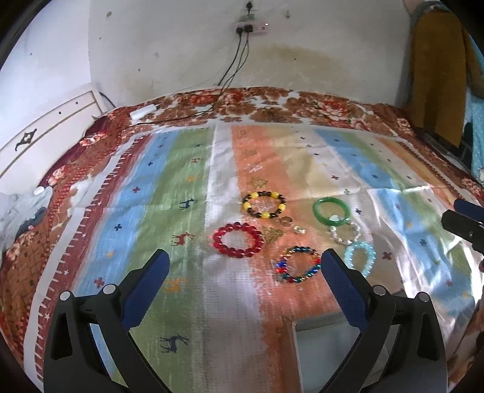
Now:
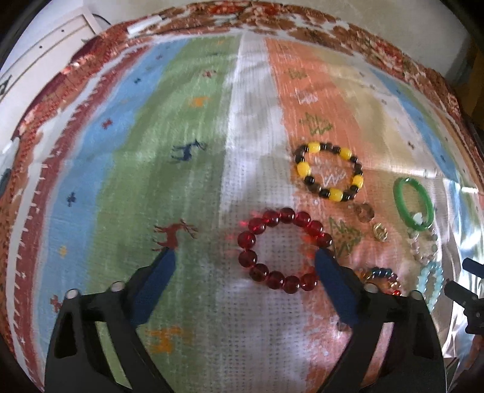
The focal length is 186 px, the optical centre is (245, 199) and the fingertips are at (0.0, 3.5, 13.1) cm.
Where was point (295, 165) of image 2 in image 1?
[242, 205]
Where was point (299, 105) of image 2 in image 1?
[248, 173]
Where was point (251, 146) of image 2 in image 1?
[219, 199]
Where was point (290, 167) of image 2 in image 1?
[240, 206]
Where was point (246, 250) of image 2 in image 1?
[216, 241]
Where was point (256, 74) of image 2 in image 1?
[224, 158]
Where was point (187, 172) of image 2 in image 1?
[188, 212]
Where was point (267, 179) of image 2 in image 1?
[228, 212]
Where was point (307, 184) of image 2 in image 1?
[248, 212]
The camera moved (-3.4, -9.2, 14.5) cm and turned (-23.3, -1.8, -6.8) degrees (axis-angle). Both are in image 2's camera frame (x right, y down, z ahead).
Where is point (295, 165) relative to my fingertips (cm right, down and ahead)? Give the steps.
Same point in image 1: (242, 205)
Lens distortion: small
With the camera's turn undone = (242, 205) rotated by (23.3, 1.8, 6.8) degrees = (252, 126)
Shift in x = 252 - 295 = -43 px
Pixels from centre = 252 - 245 = 7 px
Depth = (focal length · move right - pixels from centre · move ahead) / shift = (186 · (-3.4) - 7 · 14.5) / (-43) = (-632.4 - 101.5) / (-43) = -733.9 / (-43) = 17.1 cm
Right of the camera ≈ 4.8 cm
Down from the camera ≈ -3.3 cm
Offset = (right, down, depth) - fingertips = (4.8, -3.3, 17.1) - (0.0, 3.5, 13.1) = (4.8, -6.8, 4.0) cm
Is that point where the fingertips would close? no
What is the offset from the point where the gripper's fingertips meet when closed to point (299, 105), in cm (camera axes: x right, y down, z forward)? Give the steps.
Same point in image 1: (248, 173)
Lens distortion: too large to triangulate
Estimated depth ≈ 21.4 cm
Right of the camera ≈ 7.1 cm
Down from the camera ≈ -12.3 cm
Offset = (right, down, depth) - fingertips = (7.1, -12.3, 21.4) - (0.0, 3.5, 13.1) = (7.1, -15.8, 8.3) cm
Is that point where the fingertips would close? no
